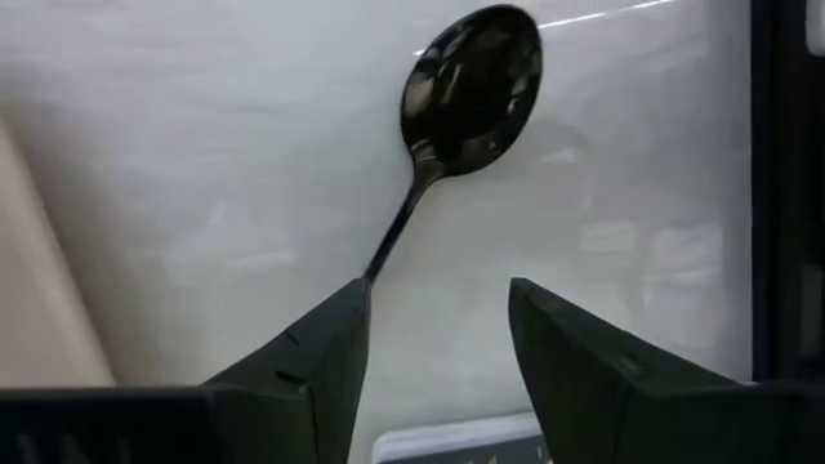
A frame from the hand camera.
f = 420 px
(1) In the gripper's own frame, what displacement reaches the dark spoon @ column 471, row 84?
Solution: 7 mm to the right, 53 mm up, 38 mm forward
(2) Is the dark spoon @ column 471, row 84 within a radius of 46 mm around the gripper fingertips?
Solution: nope
